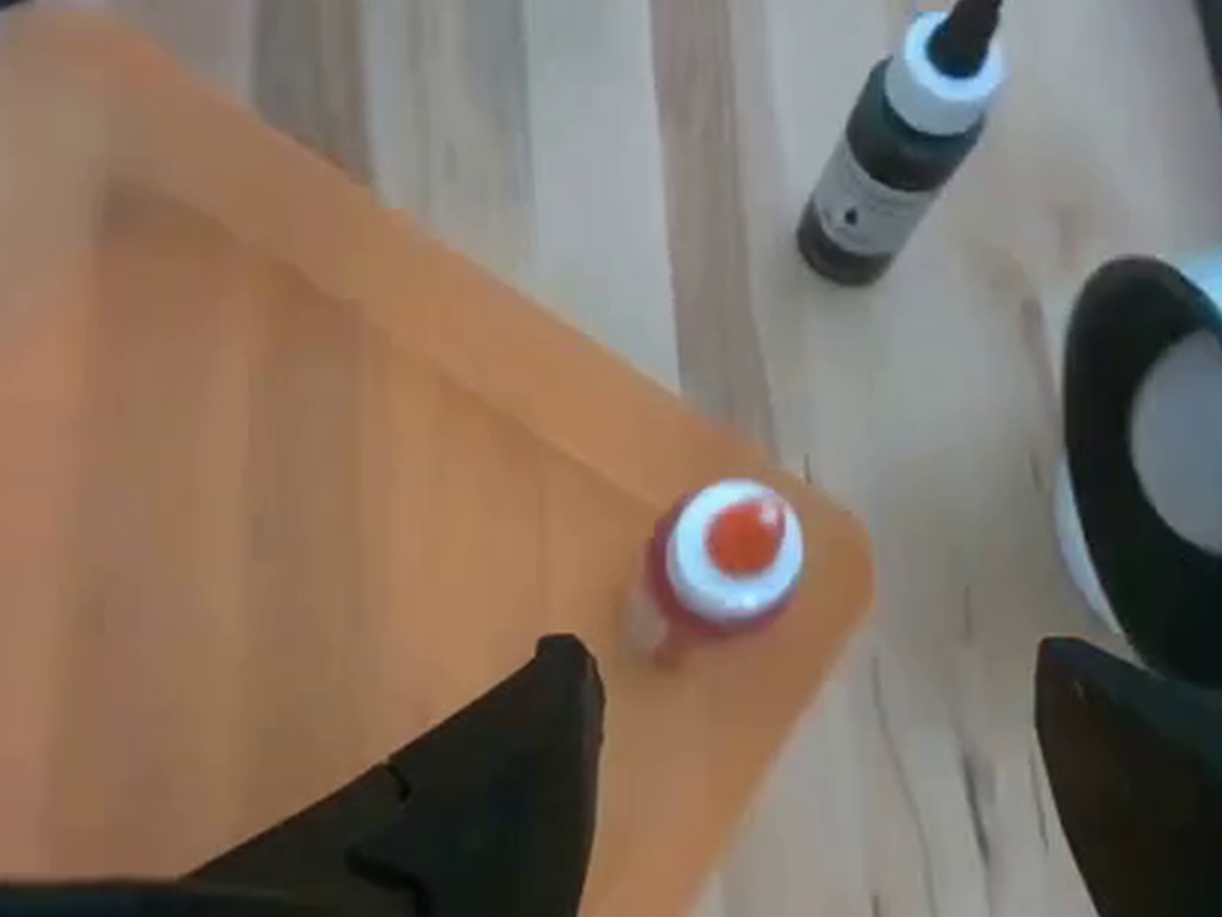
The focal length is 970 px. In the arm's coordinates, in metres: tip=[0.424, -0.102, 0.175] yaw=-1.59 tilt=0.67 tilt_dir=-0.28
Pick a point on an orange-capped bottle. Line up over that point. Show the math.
Orange-capped bottle: pixel (727, 566)
Spot straight below the gripper: (641, 741)
Offset right in the picture ~ 0.005 m
Offset up in the picture ~ 0.031 m
Picture right, in the arm's axes = (cos(yaw), sin(yaw)) = (cos(-1.59), sin(-1.59)) = (-0.019, -1.000)
Picture up, in the arm's axes = (-sin(yaw), cos(yaw)) = (1.000, -0.019)
Move = offset right * picture right + offset up * picture up = 0.005 * (-0.019, -1.000) + 0.031 * (1.000, -0.019) = (0.031, -0.006) m
Target = tip + move = (0.424, -0.102) + (0.031, -0.006) = (0.455, -0.108) m
Length of the move = sqrt(0.031**2 + (-0.006)**2) = 0.032 m
Lined up to begin with (within 0.02 m)? 0.032 >= 0.02, so no
